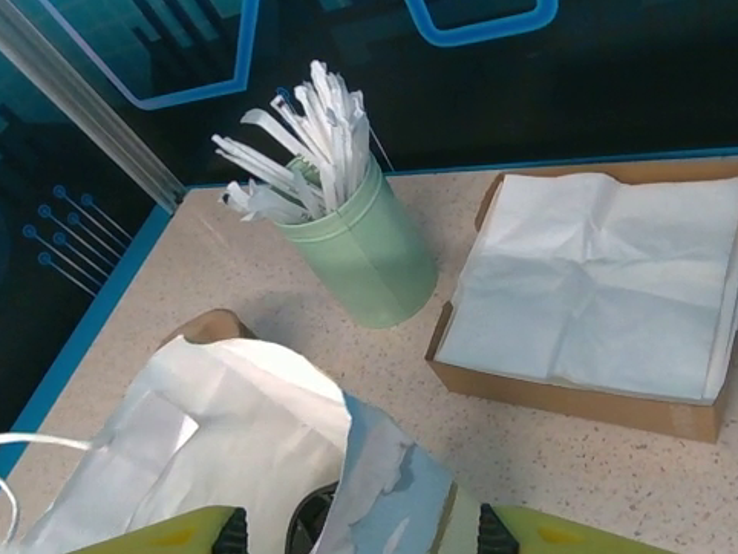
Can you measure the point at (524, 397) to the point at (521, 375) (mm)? about 27 millimetres
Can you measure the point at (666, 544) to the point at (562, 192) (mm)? about 290 millimetres
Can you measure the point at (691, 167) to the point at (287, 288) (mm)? about 426 millimetres
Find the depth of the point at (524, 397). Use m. about 0.463 metres
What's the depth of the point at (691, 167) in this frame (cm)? about 48.8 centimetres
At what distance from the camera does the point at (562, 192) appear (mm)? about 531 millimetres
